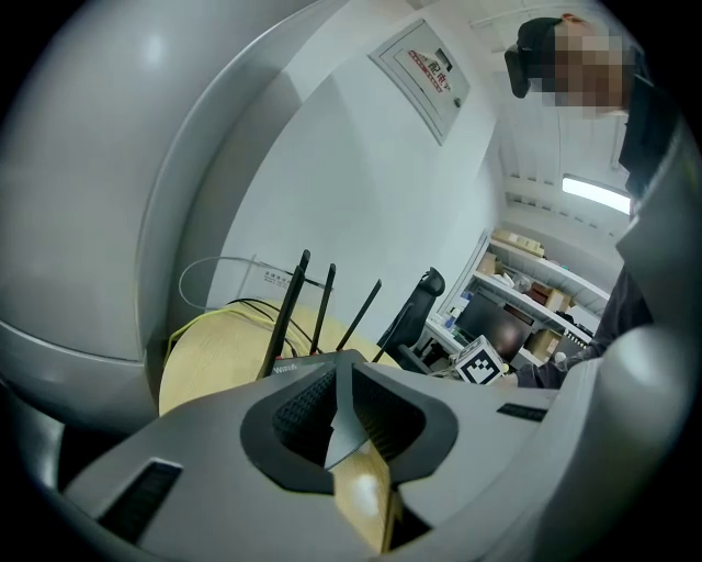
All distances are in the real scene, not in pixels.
If I drew a straight line from the spot at 308,138 to the spot at 331,384, how long would it be?
Answer:
55.5cm
The spot at 328,328 — depth?
Answer:
52.7cm
What's the depth of the spot at 208,390 in this frame?
Answer:
16.6cm
distance camera the spot at 331,384
Answer:
9.4cm
What distance separates the spot at 328,328 from the spot at 314,405?
Answer:
46.2cm
How long would a straight line from the spot at 208,390 to the spot at 403,166 be?
Answer:
81.8cm
